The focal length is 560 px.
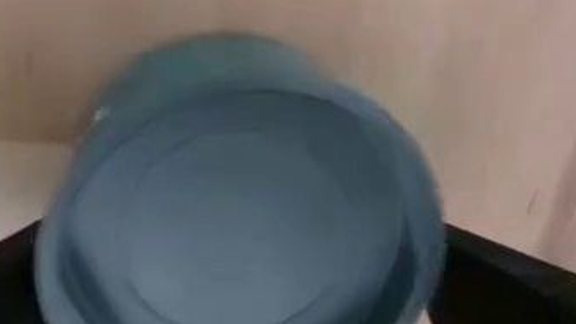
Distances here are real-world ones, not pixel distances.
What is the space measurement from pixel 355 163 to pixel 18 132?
0.07 metres

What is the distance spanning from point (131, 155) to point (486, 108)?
0.08 m

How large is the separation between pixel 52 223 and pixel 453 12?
85 mm

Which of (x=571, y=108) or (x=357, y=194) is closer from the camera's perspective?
(x=357, y=194)

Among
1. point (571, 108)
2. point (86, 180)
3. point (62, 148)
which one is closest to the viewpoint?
point (86, 180)

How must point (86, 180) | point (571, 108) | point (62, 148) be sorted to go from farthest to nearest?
point (571, 108)
point (62, 148)
point (86, 180)

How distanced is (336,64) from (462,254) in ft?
0.14

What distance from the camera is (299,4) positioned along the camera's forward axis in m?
0.11

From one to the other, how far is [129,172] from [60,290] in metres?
0.02

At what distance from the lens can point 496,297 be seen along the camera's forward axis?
90 mm

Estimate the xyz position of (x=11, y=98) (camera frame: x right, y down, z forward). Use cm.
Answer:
(-5.3, -1.2, 10.0)

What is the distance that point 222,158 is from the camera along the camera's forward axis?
0.09 meters

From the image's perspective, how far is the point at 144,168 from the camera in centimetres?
8.5

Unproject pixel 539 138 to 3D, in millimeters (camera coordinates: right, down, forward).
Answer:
(54, -5, 131)

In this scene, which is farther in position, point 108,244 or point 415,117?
point 415,117

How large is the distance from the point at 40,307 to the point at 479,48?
0.318 feet

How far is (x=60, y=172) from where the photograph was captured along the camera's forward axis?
0.353 ft

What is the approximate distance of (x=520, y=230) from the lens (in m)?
0.14

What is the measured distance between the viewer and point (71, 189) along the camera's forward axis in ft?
0.26

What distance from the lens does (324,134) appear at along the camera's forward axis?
8.8cm

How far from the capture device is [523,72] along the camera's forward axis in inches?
4.88

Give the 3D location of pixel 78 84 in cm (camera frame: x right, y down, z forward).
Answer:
(-4.1, -1.5, 10.2)
